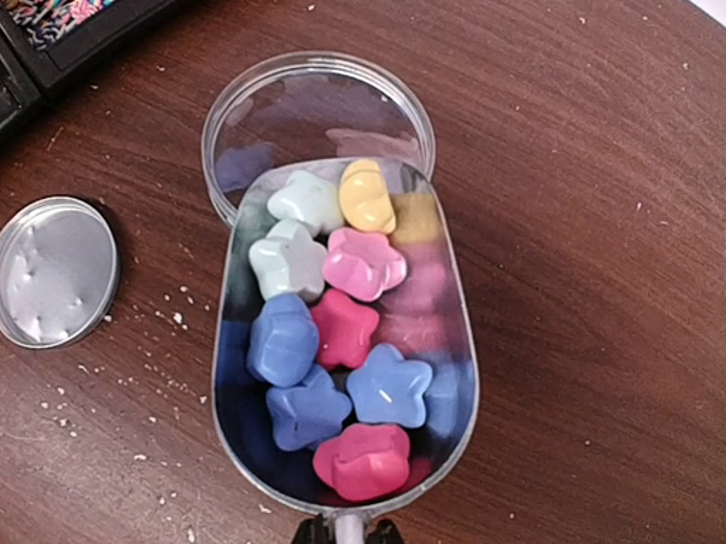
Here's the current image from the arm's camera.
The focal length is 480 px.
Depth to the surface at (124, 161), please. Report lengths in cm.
I'd estimate 25.7 cm.
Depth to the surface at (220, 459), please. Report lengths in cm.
I'd estimate 21.9 cm.
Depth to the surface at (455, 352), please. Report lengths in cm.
I'd estimate 10.8 cm.
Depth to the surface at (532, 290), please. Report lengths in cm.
I'd estimate 26.4 cm.
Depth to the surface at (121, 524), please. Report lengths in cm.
I'd estimate 20.2 cm.
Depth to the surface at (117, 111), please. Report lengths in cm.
I'd estimate 26.7 cm.
